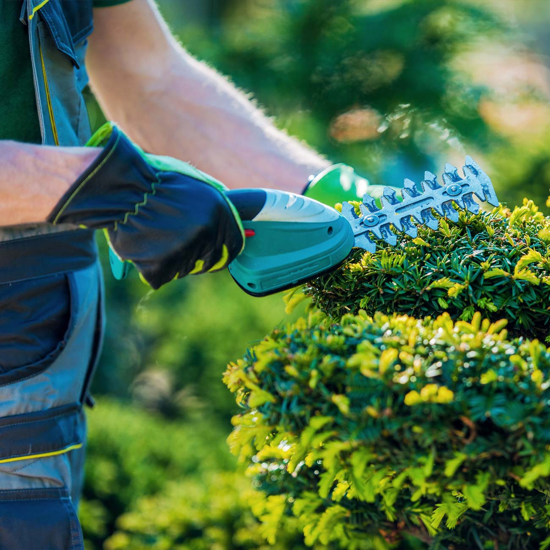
Query: In the real world, how wide is the trimmer blade (cm)? Round it.
Result: 5
Query: What's the camera's distance to the trimmer blade (cm)? Round it.
Result: 87
Query: How far from the camera would you say the black and green work glove located at (153,210) is (cm)? Round it.
Result: 79
